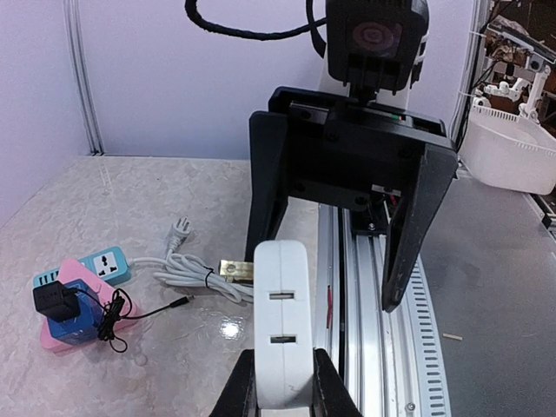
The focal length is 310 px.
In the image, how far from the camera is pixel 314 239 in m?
0.513

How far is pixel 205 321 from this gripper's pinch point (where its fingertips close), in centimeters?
31.6

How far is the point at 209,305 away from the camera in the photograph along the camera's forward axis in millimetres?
400

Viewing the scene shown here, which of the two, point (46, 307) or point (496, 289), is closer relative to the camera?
point (46, 307)

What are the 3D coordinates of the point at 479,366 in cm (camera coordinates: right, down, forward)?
(26.5, 20.7, 30.7)

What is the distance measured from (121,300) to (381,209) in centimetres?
46.4

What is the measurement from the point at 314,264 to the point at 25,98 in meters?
0.757

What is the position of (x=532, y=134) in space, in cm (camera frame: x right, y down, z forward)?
(77.6, -22.9, 69.3)

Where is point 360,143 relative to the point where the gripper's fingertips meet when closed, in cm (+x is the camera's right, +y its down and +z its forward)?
(4.1, -8.5, 5.9)

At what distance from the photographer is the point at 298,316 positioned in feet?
0.269

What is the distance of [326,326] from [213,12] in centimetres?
68.0

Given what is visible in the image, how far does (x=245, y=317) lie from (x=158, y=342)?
120 millimetres

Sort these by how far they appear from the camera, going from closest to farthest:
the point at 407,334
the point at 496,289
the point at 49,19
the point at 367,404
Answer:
the point at 367,404
the point at 407,334
the point at 496,289
the point at 49,19

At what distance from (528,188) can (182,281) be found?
844 mm

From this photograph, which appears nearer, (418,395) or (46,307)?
(46,307)

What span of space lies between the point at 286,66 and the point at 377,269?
490mm

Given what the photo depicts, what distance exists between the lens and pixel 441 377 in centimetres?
30.3

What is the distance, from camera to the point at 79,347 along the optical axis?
0.323m

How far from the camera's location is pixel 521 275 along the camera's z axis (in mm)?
426

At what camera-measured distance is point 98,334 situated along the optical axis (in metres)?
0.284

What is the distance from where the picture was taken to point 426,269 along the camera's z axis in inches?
17.75

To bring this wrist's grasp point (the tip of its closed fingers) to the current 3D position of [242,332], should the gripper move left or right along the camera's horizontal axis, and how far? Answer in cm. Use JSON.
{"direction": "left", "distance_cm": 4.7}

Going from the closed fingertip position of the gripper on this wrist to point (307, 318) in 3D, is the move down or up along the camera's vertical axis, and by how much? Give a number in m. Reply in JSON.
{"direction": "up", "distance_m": 0.020}

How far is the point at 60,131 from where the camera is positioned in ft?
2.229

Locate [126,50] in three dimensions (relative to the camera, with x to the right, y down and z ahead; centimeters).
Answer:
(-40.4, -41.9, 67.0)

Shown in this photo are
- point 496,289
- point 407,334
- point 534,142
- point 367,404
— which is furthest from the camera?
point 534,142

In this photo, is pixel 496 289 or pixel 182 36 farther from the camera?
pixel 182 36
